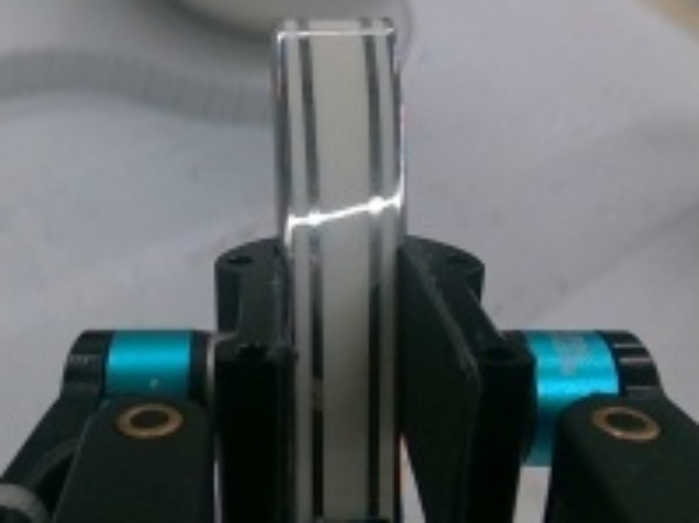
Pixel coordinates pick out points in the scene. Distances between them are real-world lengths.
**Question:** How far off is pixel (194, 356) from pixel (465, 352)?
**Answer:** ~3 cm

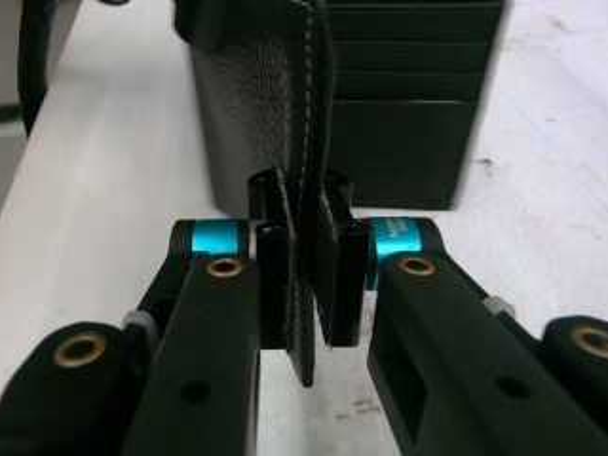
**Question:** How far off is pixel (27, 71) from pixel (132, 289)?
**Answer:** ~18 cm

